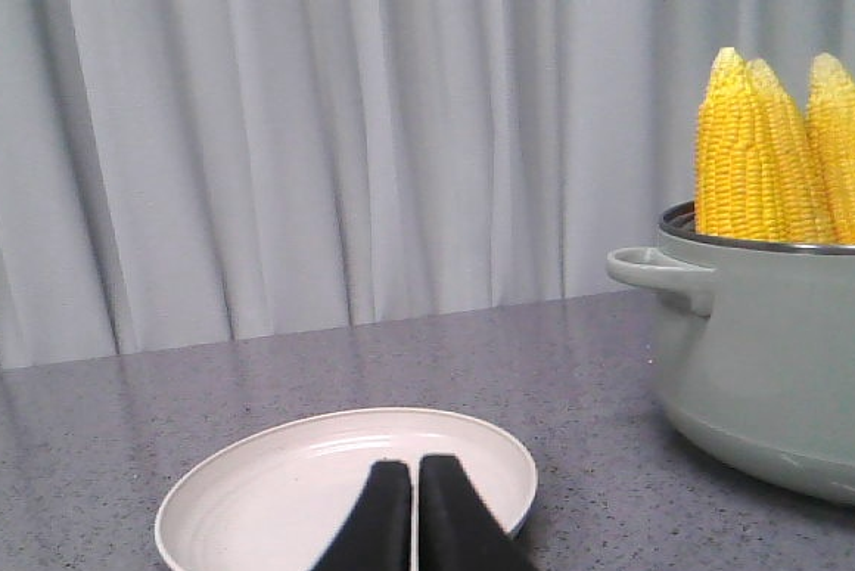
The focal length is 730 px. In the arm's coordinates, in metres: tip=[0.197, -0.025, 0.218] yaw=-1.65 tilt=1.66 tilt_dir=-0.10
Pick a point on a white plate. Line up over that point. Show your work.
White plate: pixel (245, 524)
Going straight down, the gripper lands: below the picture
Offset right in the picture: about -0.100 m
Offset up in the picture: about 0.243 m
Picture right, in the arm's axes = (cos(yaw), sin(yaw)) = (cos(-1.65), sin(-1.65)) = (-0.079, -0.997)
Picture up, in the arm's axes = (-sin(yaw), cos(yaw)) = (0.997, -0.079)
Move = offset right * picture right + offset up * picture up = -0.100 * (-0.079, -0.997) + 0.243 * (0.997, -0.079) = (0.250, 0.081) m
New position = tip + move = (0.197, -0.025) + (0.250, 0.081) = (0.447, 0.056) m
Distance to move = sqrt(0.250^2 + 0.081^2) = 0.263 m
Lined up before moving (within 0.02 m)? 0.263 >= 0.02, so no
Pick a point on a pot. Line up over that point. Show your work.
Pot: pixel (776, 335)
Going straight down, the gripper lands: below the picture
Offset right in the picture: about 0.169 m
Offset up in the picture: about 0.215 m
Picture right, in the arm's axes = (cos(yaw), sin(yaw)) = (cos(-1.65), sin(-1.65)) = (-0.079, -0.997)
Picture up, in the arm's axes = (-sin(yaw), cos(yaw)) = (0.997, -0.079)
Move = offset right * picture right + offset up * picture up = 0.169 * (-0.079, -0.997) + 0.215 * (0.997, -0.079) = (0.201, -0.185) m
New position = tip + move = (0.197, -0.025) + (0.201, -0.185) = (0.398, -0.210) m
Distance to move = sqrt(0.201^2 + (-0.185)^2) = 0.273 m
Lined up before moving (within 0.02 m)? 0.273 >= 0.02, so no
